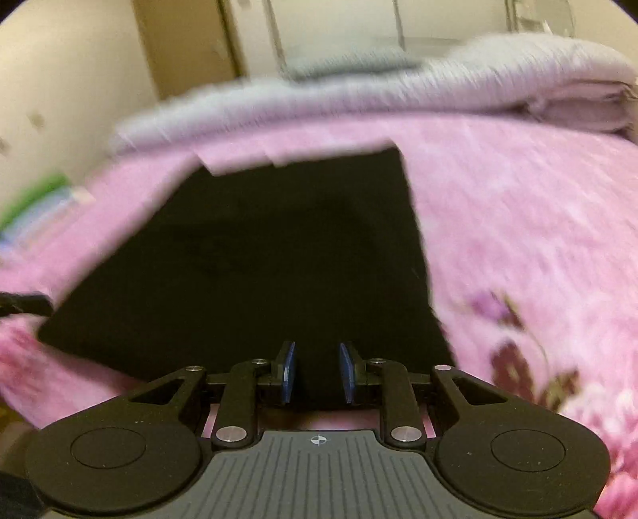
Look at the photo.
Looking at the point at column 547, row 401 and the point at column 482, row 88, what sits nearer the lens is the point at column 547, row 401.
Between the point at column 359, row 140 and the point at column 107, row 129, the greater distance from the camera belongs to the point at column 107, row 129.
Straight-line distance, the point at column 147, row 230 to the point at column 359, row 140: 431 millimeters.
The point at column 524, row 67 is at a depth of 414 millimeters.
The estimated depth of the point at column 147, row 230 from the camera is 433 millimeters.
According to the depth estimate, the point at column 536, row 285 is 214 millimeters from the camera.
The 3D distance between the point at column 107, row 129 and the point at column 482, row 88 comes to 1969 millimeters.
